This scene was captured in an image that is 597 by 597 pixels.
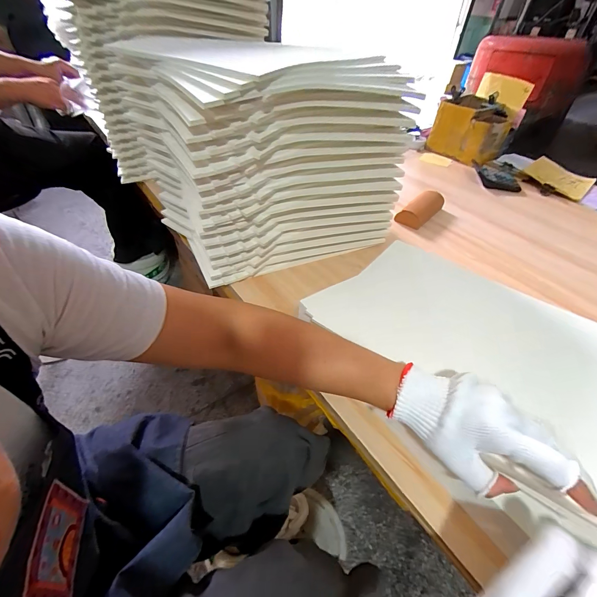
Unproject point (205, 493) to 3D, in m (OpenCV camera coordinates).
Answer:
(-0.131, 0.273, 0.444)

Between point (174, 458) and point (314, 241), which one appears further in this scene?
point (314, 241)

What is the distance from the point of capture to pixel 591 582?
0.697 feet

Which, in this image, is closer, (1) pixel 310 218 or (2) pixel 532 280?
(1) pixel 310 218

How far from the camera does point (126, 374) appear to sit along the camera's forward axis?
1382mm

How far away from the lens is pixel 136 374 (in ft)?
4.543

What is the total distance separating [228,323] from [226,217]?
0.208m

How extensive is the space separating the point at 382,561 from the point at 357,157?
3.739 feet

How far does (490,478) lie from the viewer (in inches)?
10.38

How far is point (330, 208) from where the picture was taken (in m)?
0.560

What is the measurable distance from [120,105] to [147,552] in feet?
2.733

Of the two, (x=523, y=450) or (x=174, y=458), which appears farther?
(x=174, y=458)

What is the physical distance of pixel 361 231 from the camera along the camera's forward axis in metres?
0.637

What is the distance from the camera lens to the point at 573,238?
77.9cm

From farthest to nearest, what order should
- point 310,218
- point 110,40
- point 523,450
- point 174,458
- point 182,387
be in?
point 182,387
point 110,40
point 310,218
point 174,458
point 523,450

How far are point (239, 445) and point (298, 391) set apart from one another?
9.04 inches

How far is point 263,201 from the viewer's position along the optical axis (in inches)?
18.74

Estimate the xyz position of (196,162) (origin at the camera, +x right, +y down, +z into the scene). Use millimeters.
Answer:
(-127, -169, 393)

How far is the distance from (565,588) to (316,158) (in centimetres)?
51.1

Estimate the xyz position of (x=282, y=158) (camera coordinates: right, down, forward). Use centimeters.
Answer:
(-2.3, -19.7, 44.6)

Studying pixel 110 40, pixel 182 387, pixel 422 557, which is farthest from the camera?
pixel 182 387

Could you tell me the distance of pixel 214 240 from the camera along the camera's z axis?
0.499m

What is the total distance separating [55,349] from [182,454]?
0.268m
